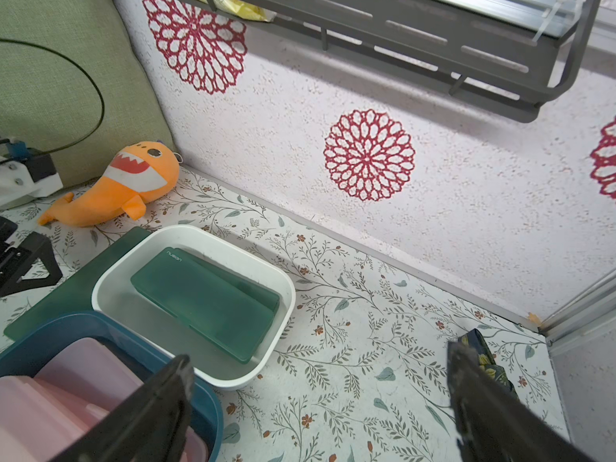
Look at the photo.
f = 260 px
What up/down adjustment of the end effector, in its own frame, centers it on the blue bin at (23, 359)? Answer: Go 167 millimetres down.
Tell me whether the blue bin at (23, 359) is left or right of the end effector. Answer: left
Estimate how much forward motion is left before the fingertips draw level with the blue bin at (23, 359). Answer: Something like 129 millimetres.
